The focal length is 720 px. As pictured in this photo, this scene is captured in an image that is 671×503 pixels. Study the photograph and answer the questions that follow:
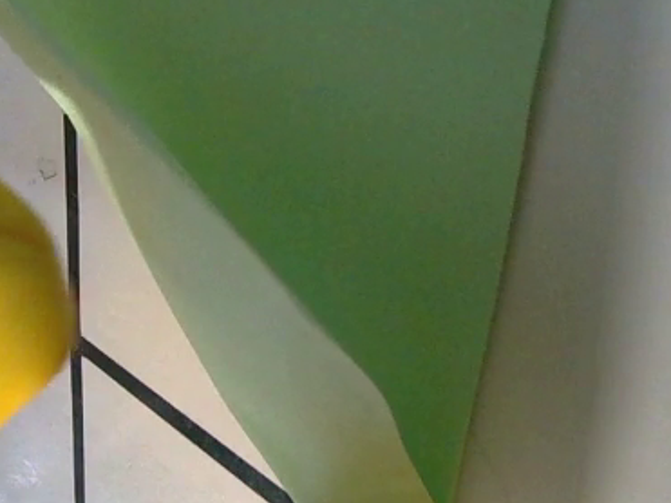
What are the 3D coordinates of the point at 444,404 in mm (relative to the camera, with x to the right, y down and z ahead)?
(11, 16, 74)

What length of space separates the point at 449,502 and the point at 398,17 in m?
0.050

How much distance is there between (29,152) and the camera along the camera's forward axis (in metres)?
0.124

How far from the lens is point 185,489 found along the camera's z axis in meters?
0.114

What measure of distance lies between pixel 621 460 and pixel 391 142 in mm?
36

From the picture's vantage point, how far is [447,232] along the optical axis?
0.069m

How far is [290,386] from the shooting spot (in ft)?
0.287

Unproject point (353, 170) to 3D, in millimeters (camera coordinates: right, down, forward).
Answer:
(2, -8, 74)

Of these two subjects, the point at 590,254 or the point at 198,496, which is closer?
the point at 590,254

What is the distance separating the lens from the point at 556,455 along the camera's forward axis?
68mm

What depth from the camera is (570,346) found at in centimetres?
6.5

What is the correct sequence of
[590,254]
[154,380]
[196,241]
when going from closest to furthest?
[590,254]
[196,241]
[154,380]

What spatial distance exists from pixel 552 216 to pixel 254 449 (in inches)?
2.22

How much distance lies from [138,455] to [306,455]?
1.83 inches

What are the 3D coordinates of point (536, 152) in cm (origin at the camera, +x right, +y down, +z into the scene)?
(1.7, -0.8, 6.3)

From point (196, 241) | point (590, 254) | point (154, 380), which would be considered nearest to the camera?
point (590, 254)

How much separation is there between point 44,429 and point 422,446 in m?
0.101

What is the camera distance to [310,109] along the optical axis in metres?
0.076

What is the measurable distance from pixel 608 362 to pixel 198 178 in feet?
0.173

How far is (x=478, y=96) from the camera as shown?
6.4 centimetres

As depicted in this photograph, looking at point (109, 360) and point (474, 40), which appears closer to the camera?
point (474, 40)

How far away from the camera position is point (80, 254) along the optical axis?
0.394 ft
